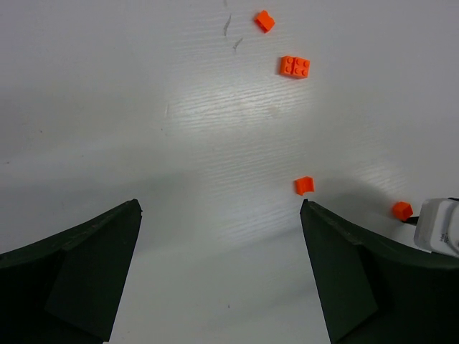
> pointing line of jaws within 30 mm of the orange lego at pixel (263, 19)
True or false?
false
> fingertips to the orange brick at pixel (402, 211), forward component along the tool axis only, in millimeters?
102 mm
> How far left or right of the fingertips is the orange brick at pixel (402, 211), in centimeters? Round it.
right 22 cm
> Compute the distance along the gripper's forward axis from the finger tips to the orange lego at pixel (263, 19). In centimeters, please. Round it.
18 cm
